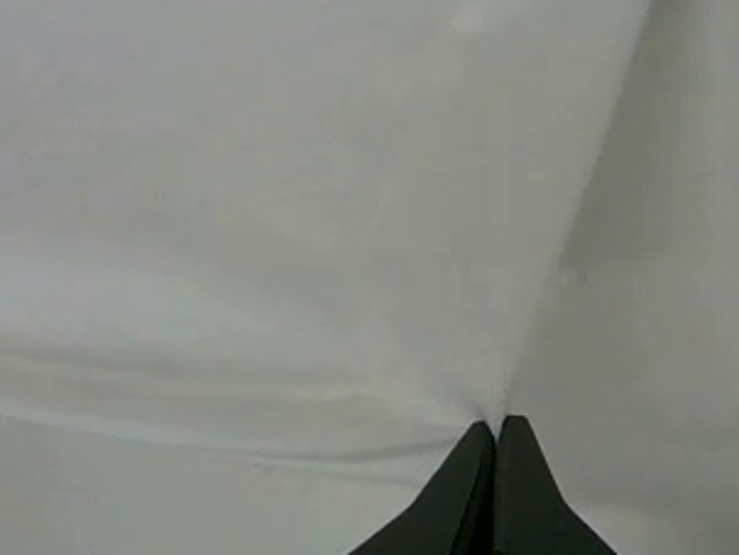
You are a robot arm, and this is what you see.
Input: From the camera, how far is the surface at x=81, y=255?
Output: 36.6cm
Input: Find the depth of the surface at x=165, y=101.
Output: 34.4cm
Input: Is the surface at x=657, y=231 at a shallower depth than the surface at x=189, y=448?
Output: yes
Input: Where along the depth axis is the surface at x=233, y=213, counting from the camera?
Output: 32.0cm
Input: how far between the surface at x=336, y=118 and the surface at x=233, y=213
Output: 4.8cm
